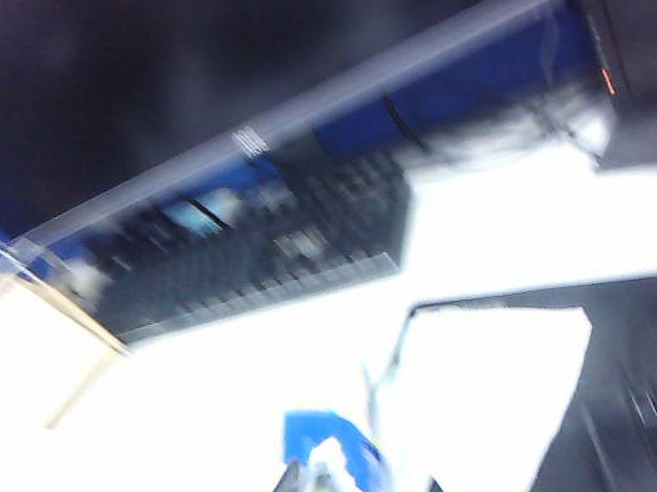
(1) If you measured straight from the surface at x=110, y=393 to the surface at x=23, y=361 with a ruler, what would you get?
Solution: 3.6 in
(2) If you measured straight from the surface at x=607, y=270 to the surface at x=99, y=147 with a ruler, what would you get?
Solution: 18.7 in
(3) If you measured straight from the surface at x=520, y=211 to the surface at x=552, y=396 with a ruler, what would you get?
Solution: 7.7 in
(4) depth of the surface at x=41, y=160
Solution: 23.2 in
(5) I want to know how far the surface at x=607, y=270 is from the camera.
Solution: 15.7 in
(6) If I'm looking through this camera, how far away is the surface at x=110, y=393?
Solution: 24.4 in
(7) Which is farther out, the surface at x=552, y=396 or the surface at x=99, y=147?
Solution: The surface at x=99, y=147
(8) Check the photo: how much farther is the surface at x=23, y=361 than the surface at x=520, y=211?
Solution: 4.1 in
